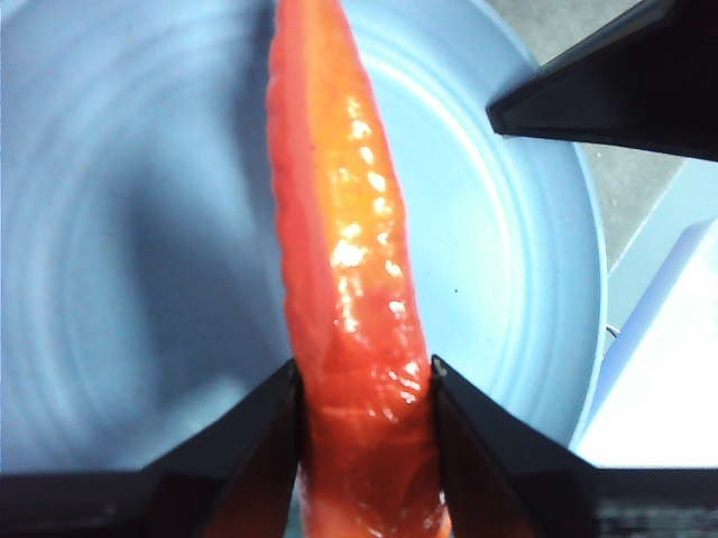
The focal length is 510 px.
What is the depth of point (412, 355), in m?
0.11
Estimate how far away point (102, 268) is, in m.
0.14
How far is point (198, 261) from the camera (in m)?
0.16
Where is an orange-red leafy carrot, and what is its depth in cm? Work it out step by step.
Pixel: (342, 257)
Edges: (283, 276), (410, 264)
Size in the image = √((410 − 283)² + (276 − 264)²) = 128 px
Actual size ≈ 3.0 cm
Distance from the camera = focal length × actual size ÷ size in the image = 510 × 3.0 ÷ 128 = 12.0 cm
